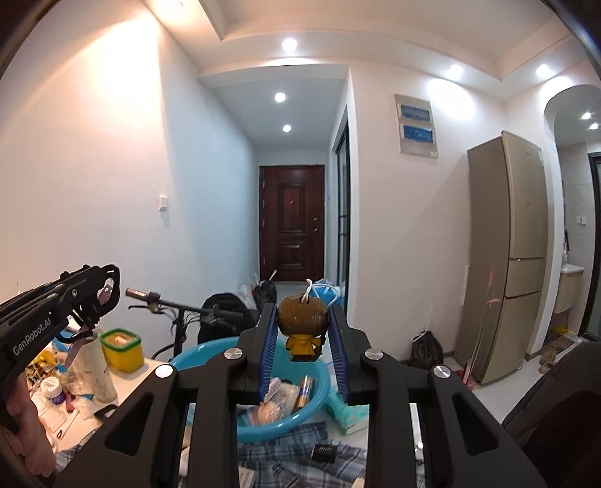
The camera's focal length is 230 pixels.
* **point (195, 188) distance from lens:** 1.7 m
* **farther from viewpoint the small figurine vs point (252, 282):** point (252, 282)
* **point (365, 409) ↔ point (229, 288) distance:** 2.4 m
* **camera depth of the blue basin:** 0.5 m
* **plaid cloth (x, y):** (300, 446)
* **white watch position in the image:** not visible
